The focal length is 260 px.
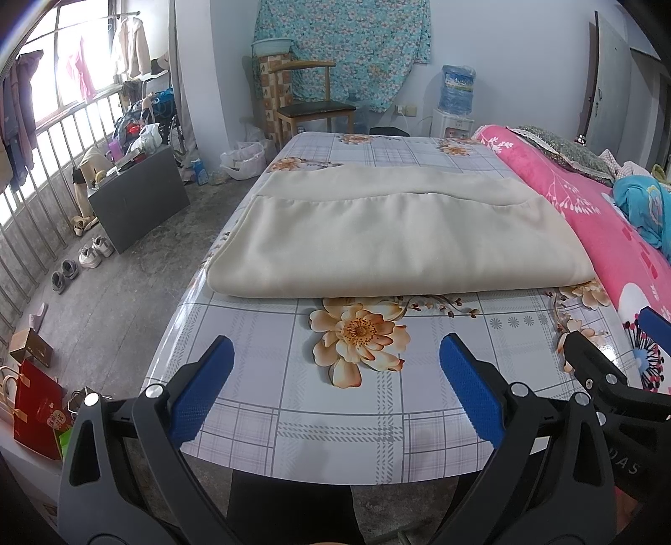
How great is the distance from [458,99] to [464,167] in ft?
4.747

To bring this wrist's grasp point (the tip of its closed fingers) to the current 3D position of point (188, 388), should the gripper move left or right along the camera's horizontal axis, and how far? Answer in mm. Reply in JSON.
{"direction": "left", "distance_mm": 46}

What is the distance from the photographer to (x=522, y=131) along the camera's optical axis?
2.096 feet

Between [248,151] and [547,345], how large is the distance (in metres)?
1.756

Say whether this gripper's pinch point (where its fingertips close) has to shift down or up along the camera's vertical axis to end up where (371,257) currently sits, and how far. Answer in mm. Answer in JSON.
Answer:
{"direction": "up", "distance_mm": 45}

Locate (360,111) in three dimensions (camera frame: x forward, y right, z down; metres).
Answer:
(1.707, 0.175, -1.194)

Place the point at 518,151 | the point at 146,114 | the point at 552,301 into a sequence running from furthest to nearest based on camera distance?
1. the point at 146,114
2. the point at 518,151
3. the point at 552,301

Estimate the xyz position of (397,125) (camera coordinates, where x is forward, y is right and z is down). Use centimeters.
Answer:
(179.8, 48.2, -113.9)

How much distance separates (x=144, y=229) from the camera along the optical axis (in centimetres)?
116.2

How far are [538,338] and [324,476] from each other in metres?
0.253

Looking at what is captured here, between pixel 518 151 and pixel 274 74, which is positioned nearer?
pixel 518 151

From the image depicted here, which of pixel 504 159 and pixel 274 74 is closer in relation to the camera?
pixel 504 159

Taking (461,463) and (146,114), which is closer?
(461,463)

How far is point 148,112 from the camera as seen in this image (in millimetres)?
1190

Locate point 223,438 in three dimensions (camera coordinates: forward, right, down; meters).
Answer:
(0.163, -0.094, 0.141)

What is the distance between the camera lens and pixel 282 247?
28.3 centimetres

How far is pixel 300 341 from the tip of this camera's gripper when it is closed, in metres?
0.112

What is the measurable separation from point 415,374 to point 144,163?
1486 mm

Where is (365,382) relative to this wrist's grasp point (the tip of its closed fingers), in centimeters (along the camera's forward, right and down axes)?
(7.1, 2.5, 6.2)

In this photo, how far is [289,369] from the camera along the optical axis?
21.2 centimetres

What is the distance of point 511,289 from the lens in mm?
262

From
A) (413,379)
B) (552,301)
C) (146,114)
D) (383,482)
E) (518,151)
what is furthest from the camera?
(146,114)

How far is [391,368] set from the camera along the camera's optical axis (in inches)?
8.26

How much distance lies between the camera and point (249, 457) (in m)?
0.154

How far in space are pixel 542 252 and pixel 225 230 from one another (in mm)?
448

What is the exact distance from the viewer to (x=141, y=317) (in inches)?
31.91

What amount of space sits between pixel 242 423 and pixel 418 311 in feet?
0.649
